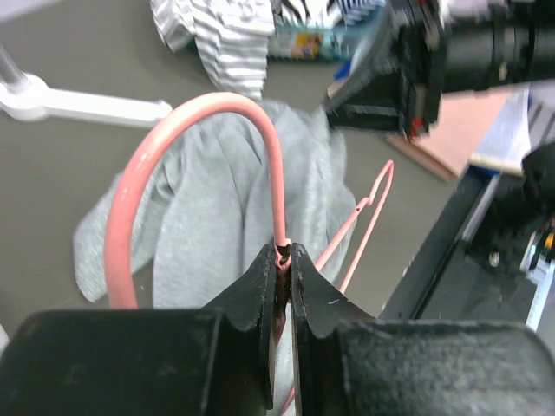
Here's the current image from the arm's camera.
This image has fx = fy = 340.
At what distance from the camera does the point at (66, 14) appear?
~0.550 m

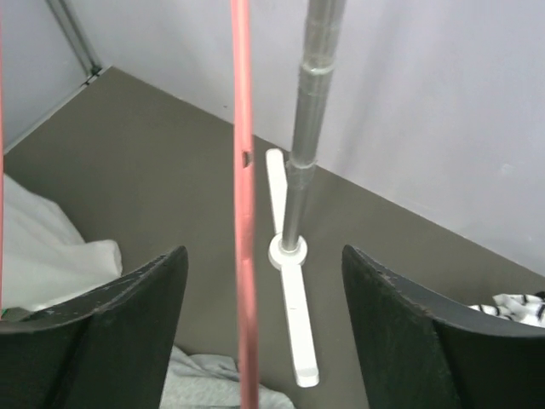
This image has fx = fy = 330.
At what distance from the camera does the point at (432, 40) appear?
~0.346 m

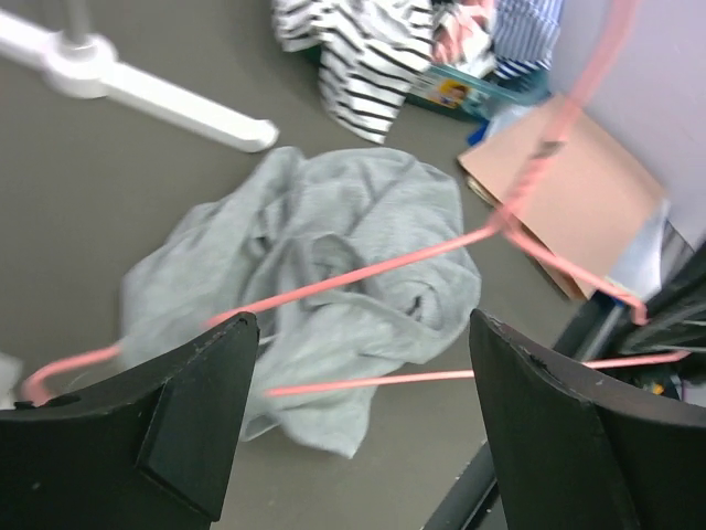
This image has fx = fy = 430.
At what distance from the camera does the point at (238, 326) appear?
~0.129 m

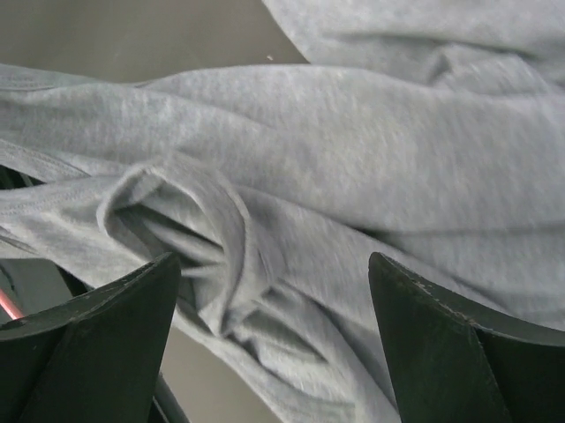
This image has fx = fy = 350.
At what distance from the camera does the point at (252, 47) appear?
~0.236 m

